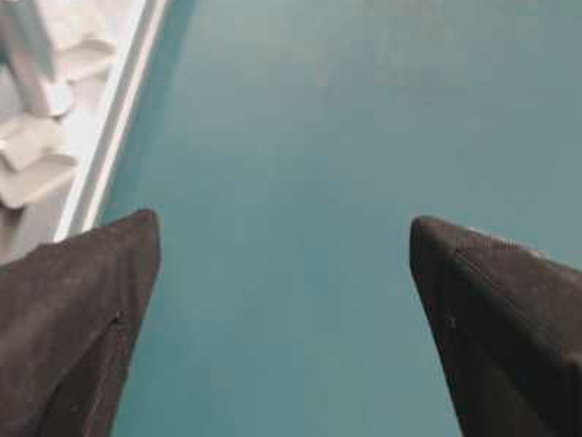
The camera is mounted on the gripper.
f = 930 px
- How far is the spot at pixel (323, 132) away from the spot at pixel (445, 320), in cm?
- 12.0 cm or so.
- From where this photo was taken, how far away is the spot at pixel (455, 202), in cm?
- It's roughly 25.3 cm from the lens.
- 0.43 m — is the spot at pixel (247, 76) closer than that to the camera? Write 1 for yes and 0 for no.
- 1
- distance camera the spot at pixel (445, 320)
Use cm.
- The spot at pixel (445, 320) sits about 14.6 cm away.
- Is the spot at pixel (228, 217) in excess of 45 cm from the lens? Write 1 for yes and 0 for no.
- 0
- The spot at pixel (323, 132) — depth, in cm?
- Looks like 25.8 cm.
